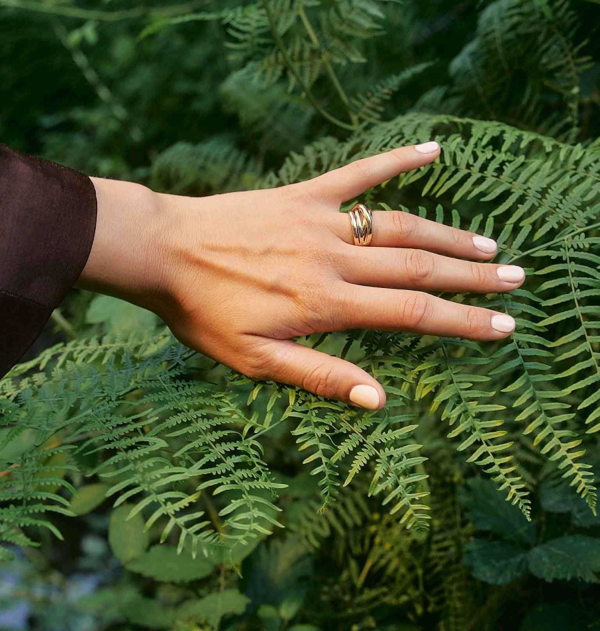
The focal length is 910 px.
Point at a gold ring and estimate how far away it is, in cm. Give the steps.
Location: (361, 224)
Endpoints: (359, 204), (363, 245)
Span in pixels = √((363 - 359)² + (245 - 204)²) = 41 px
Real span ≈ 2.0 cm
Depth = focal length × real span / span in pixels = 910 × 2.0 / 41 = 44.4 cm
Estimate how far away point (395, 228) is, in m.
0.443
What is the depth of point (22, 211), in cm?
40.3
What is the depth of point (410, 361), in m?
0.424
